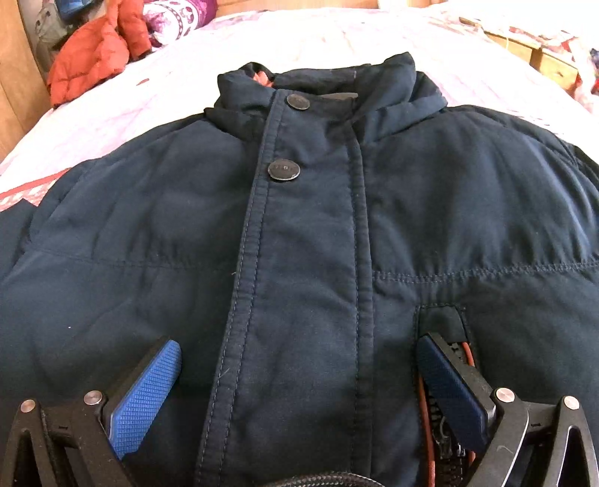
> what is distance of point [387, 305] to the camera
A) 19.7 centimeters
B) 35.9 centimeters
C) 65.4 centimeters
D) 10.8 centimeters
D) 10.8 centimeters
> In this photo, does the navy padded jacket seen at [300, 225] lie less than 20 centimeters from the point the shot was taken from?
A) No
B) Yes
B) Yes
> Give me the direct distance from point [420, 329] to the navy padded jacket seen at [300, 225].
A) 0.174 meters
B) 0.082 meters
B) 0.082 meters
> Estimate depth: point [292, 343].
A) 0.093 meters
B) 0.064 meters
A) 0.093 meters
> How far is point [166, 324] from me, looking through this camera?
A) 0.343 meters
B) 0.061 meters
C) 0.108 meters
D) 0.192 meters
C) 0.108 meters
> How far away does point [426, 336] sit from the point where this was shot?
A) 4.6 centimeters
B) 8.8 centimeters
B) 8.8 centimeters
